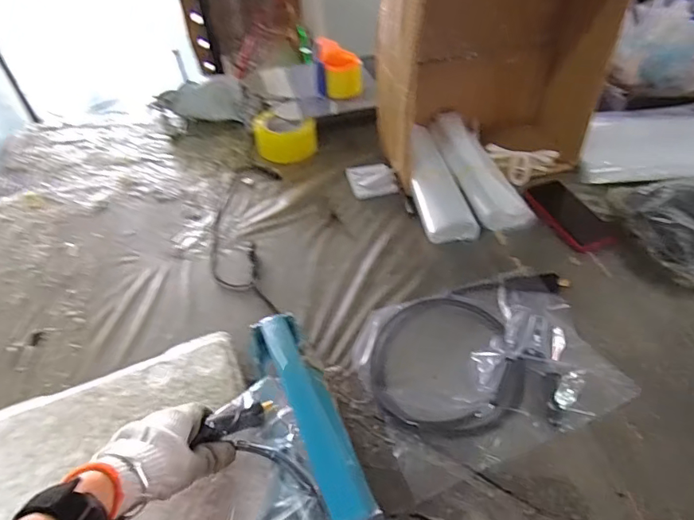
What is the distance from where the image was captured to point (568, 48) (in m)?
0.889

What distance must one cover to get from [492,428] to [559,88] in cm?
66.9

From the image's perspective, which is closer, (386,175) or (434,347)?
(434,347)

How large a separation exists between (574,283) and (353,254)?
1.109 feet

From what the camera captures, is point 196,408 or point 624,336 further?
point 624,336

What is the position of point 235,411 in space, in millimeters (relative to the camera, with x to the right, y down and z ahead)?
(-110, 151, 492)

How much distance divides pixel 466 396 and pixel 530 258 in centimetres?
27.7

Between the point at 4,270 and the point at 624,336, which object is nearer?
the point at 624,336

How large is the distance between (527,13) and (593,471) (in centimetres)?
75.6

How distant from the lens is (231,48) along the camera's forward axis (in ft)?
4.682

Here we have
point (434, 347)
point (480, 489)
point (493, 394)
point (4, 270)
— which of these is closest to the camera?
point (480, 489)

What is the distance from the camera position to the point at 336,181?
3.034ft

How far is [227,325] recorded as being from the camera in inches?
28.15

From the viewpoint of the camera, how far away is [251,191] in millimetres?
923

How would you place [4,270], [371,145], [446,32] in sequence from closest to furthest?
[4,270], [446,32], [371,145]

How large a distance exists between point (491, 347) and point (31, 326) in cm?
64.3

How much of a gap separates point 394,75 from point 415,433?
530mm

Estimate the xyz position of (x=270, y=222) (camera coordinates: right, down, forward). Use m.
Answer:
(-0.132, -0.065, 0.853)

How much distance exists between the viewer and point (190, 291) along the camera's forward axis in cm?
75.7

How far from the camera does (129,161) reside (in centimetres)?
102.5

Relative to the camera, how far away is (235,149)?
102.1cm

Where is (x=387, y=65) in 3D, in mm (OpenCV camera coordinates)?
(67, -313, 787)

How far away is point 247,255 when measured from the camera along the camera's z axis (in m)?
0.798
